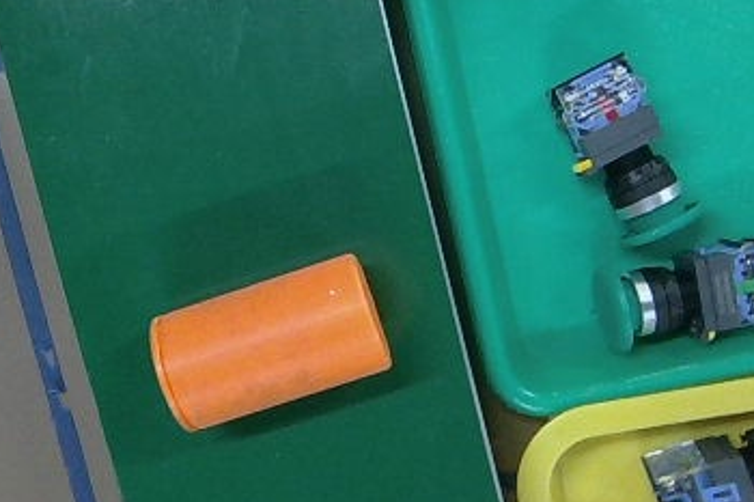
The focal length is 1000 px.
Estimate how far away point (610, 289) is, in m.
0.436
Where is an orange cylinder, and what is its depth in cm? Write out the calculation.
Location: (278, 341)
Edges: (161, 380), (375, 308)
Apparent size = √((375 − 161)² + (380 − 308)²) = 226 px
Real size ≈ 8.3 cm
Distance = focal length × real size ÷ apparent size = 1000 × 8.3 ÷ 226 = 36.7 cm
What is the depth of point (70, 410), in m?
0.475
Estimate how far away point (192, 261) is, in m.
0.397
